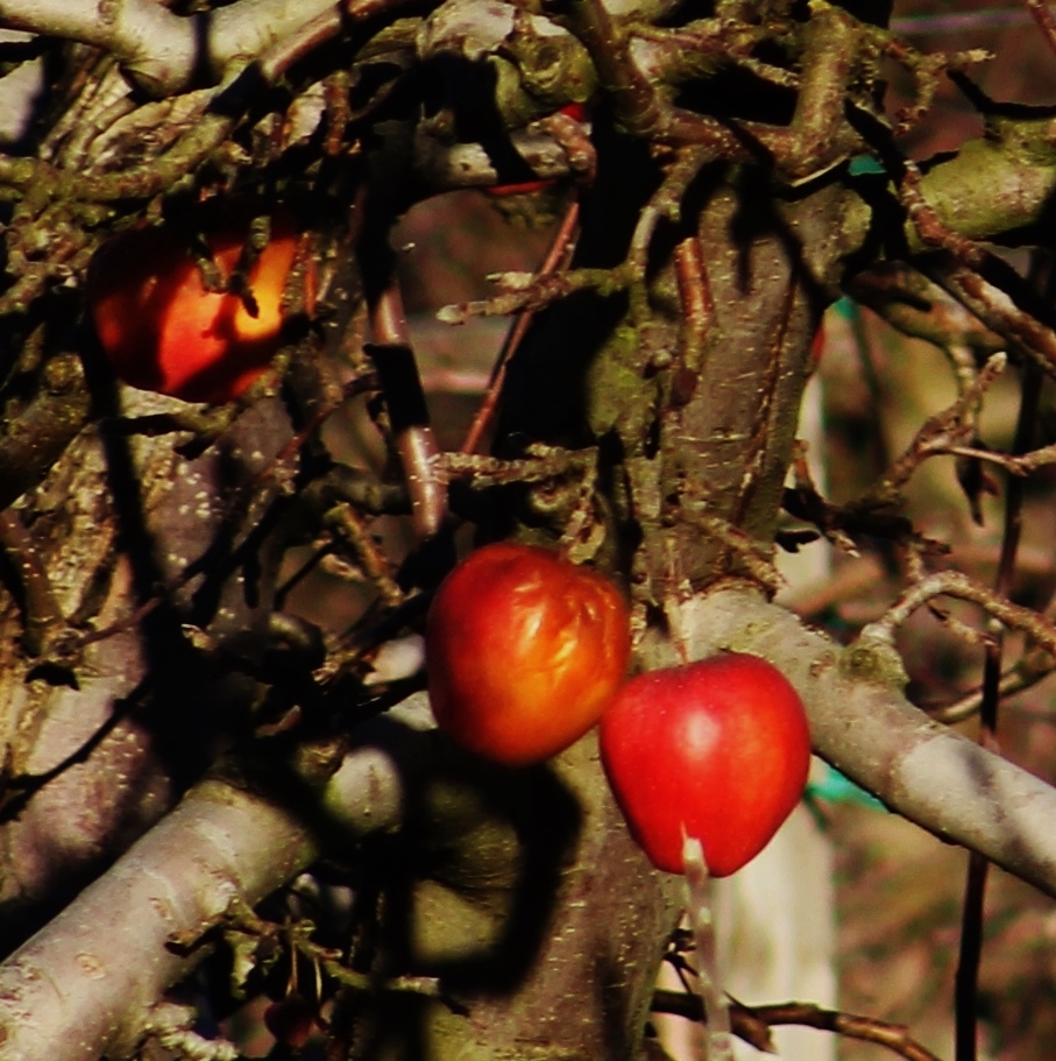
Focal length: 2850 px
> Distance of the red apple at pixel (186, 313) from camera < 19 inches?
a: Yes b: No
b
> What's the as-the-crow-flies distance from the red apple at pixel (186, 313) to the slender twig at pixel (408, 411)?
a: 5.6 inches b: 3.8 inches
a
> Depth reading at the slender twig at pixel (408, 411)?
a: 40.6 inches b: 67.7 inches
a
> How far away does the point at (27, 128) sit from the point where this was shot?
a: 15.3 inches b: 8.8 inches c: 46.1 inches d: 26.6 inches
c
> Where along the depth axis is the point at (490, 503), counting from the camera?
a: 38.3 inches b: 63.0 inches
a
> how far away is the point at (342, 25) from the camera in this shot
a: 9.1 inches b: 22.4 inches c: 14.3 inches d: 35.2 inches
d
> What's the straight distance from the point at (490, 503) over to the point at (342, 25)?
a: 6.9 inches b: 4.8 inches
a
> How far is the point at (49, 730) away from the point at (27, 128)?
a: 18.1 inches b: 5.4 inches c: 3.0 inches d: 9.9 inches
d
